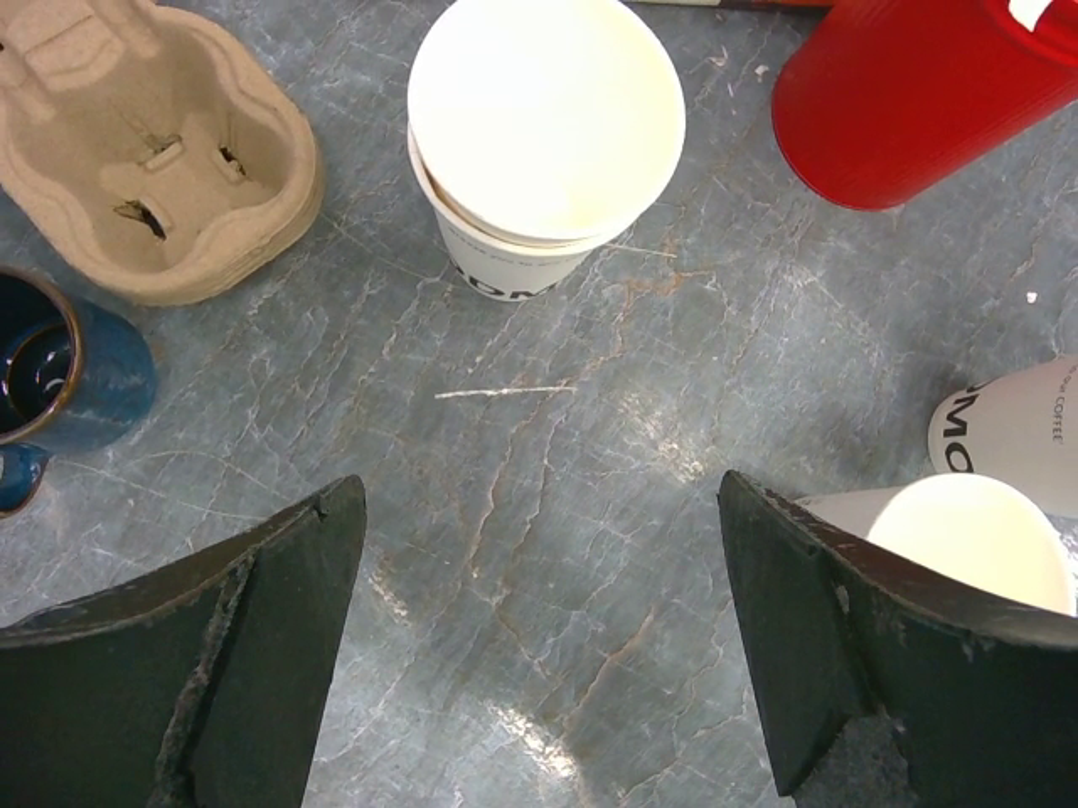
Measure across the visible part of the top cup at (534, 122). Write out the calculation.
True size ≈ 8.8 cm
Opposite edges: (410, 122), (684, 122)
Size in pixels = 684 - 410 = 274 px
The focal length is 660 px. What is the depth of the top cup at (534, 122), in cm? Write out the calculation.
Distance = focal length · true size / size in pixels = 660 · 8.8 / 274 = 21.2 cm
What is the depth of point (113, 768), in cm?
6.6
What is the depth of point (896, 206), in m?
0.37
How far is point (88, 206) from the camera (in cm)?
25.4
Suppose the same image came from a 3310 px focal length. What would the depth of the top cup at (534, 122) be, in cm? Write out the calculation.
Distance = focal length · true size / size in pixels = 3310 · 8.8 / 274 = 106.3 cm
